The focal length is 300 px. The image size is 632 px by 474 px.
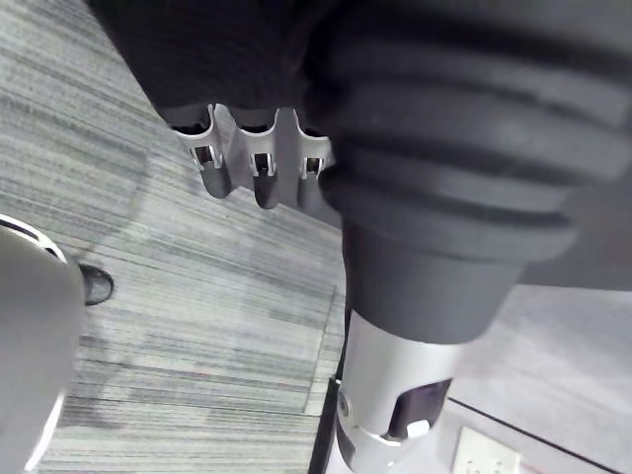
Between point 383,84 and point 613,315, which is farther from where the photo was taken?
point 613,315

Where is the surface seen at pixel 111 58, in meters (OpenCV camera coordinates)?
(-0.391, -0.341, 0.543)

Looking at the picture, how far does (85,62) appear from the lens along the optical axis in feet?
1.716

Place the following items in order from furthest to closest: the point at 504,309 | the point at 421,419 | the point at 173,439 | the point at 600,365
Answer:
the point at 173,439 → the point at 504,309 → the point at 600,365 → the point at 421,419

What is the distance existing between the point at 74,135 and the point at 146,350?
0.409m

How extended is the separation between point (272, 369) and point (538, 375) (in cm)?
53.0

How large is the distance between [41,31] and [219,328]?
62.1cm

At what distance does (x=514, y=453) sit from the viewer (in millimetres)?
440

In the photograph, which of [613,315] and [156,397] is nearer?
[613,315]

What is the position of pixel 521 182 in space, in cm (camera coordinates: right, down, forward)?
(3.5, -1.1, 5.3)

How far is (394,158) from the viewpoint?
0.186ft

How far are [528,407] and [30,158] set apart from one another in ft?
2.906

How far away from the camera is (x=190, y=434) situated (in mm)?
613

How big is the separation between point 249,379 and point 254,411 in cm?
7.8

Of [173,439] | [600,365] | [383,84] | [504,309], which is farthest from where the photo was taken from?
[173,439]

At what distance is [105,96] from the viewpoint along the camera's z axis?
539 millimetres

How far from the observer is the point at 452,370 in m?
0.077

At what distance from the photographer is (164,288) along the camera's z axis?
0.588 metres

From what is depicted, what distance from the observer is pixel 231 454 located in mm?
659

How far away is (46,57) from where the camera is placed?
0.495 metres

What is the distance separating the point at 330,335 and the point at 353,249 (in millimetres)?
771

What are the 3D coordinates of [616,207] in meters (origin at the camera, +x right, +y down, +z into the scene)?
(0.246, -0.030, 0.245)

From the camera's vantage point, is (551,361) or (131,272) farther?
(131,272)
